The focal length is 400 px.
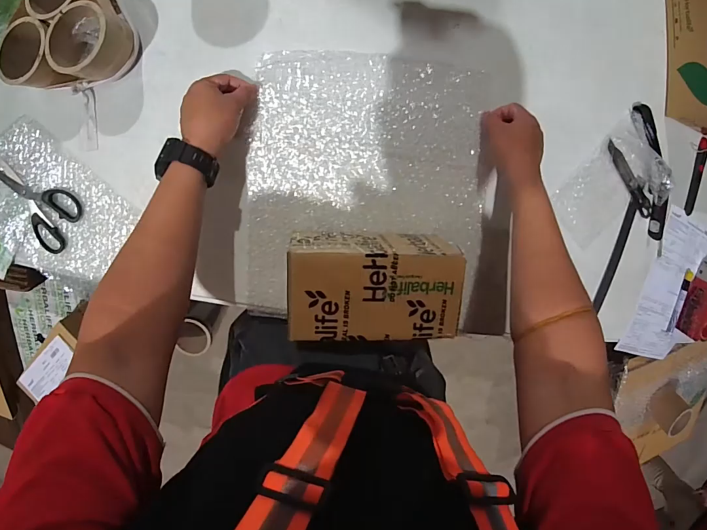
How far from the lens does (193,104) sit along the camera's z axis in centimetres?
38.0

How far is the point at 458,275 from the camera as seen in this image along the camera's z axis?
0.441m

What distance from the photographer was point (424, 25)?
0.453m

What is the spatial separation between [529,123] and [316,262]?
0.308 meters

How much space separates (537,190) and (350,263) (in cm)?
22.1

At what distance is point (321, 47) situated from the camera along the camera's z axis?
0.444m

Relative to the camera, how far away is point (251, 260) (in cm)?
51.5

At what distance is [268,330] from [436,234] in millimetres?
277

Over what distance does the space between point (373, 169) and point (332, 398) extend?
282mm

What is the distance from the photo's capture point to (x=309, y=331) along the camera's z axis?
17.11 inches

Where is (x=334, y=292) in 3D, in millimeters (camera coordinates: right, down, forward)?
(-20, 29, 425)

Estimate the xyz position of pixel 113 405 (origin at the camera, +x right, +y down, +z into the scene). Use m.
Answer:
(-0.161, 0.098, 0.226)

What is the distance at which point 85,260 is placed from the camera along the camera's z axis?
0.487 meters

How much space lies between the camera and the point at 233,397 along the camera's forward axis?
1.562 feet

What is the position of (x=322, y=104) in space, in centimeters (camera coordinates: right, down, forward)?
(-3.7, -19.6, 46.3)

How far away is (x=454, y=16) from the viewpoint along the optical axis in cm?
45.5

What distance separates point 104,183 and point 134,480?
40.9 cm
